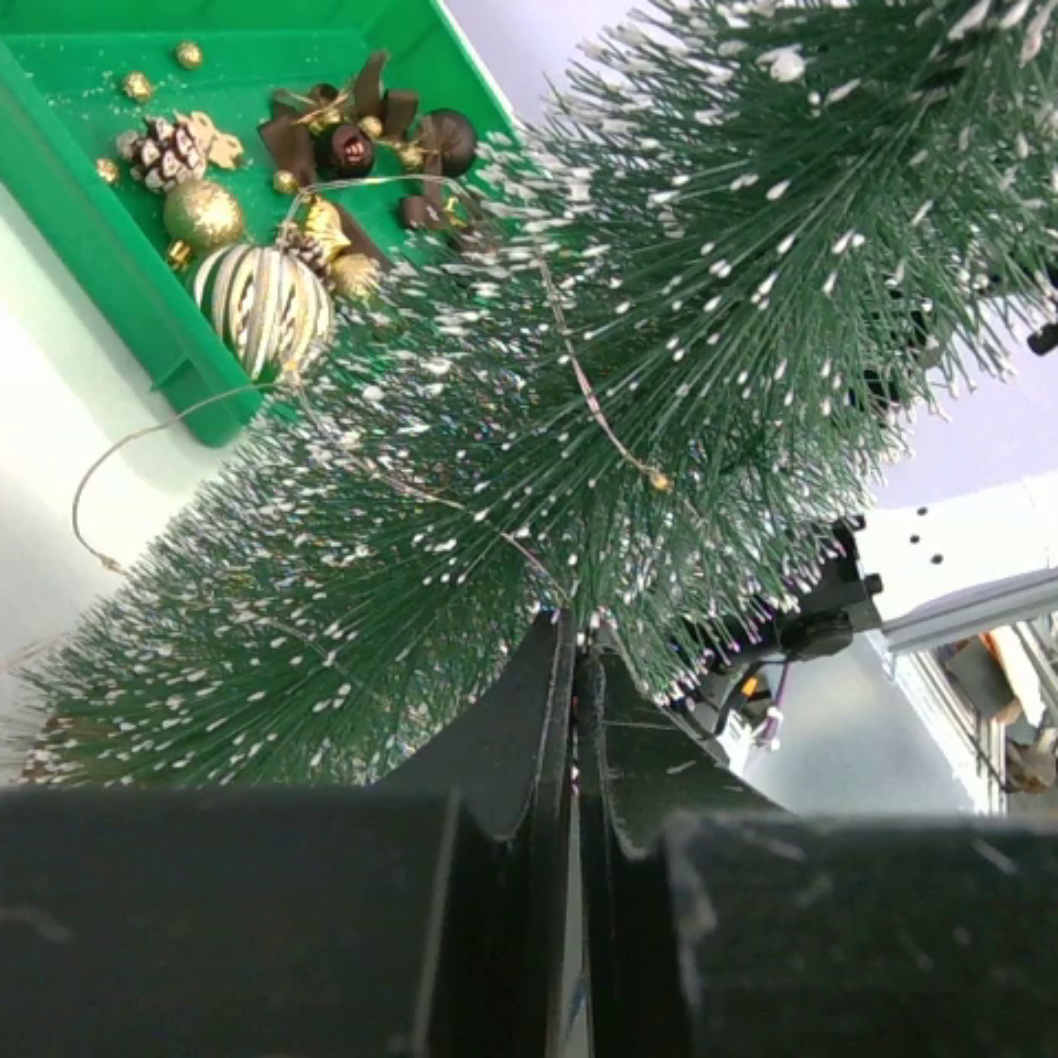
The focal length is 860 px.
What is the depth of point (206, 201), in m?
0.424
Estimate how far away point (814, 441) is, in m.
0.152
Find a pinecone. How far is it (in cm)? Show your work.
Location: (166, 159)
Edge pixels: (130, 172), (193, 136)
Span in the image = √((193 − 130)² + (172 − 136)²) = 73 px
Actual span ≈ 3.6 cm
Depth = focal length × actual span / span in the image = 860 × 3.6 / 73 = 42.4 cm
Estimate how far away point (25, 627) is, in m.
0.326
